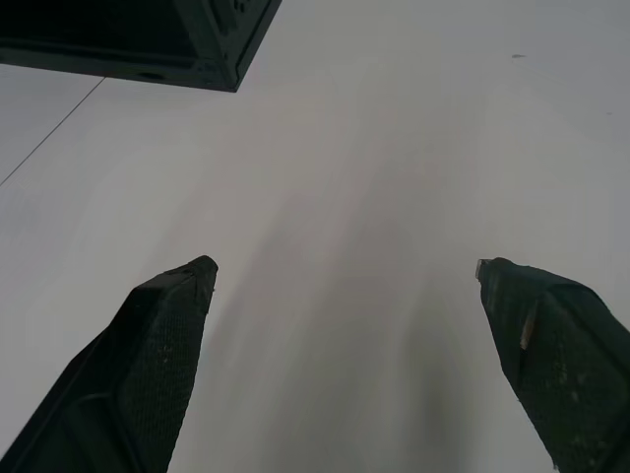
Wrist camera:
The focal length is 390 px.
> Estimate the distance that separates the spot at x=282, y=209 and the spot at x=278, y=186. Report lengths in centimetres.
Around 1.3 centimetres
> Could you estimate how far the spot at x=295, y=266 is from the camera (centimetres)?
Around 16.8 centimetres
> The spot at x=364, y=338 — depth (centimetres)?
Around 14.8 centimetres
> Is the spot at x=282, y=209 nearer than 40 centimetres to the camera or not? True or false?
True
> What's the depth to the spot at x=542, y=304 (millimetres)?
Around 71 millimetres
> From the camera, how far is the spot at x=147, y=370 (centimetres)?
Around 6.4 centimetres
